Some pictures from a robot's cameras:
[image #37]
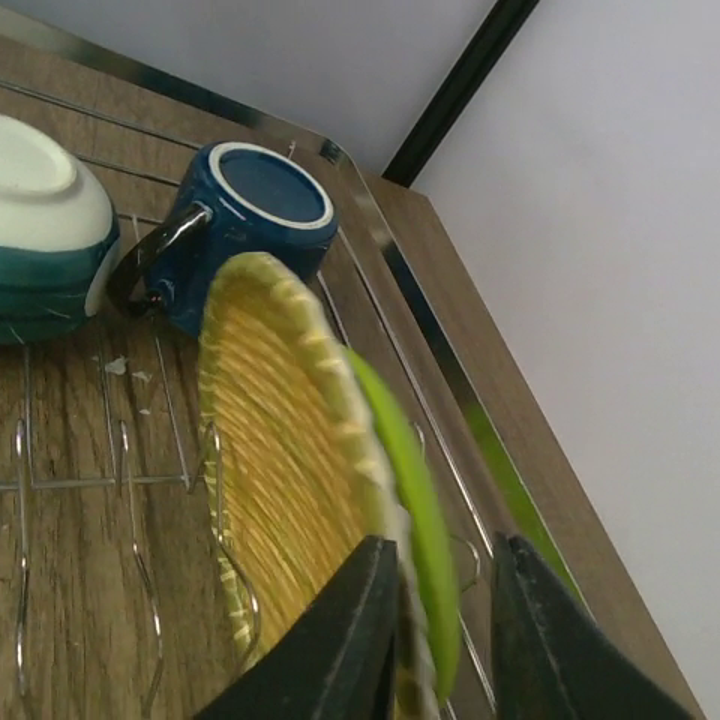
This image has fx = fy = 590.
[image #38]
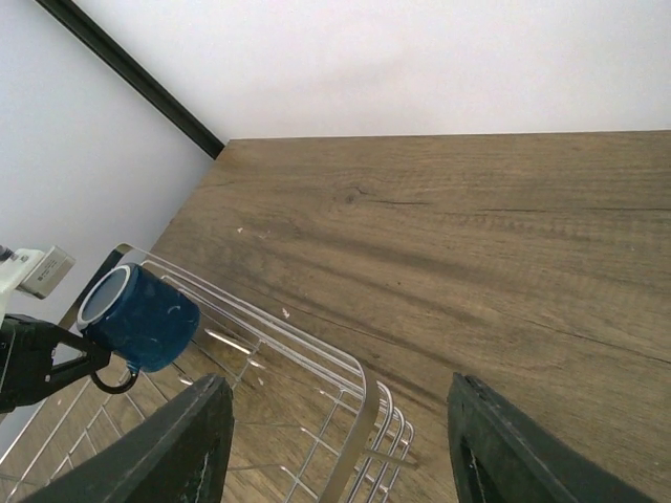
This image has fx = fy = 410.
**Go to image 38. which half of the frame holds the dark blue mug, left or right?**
left

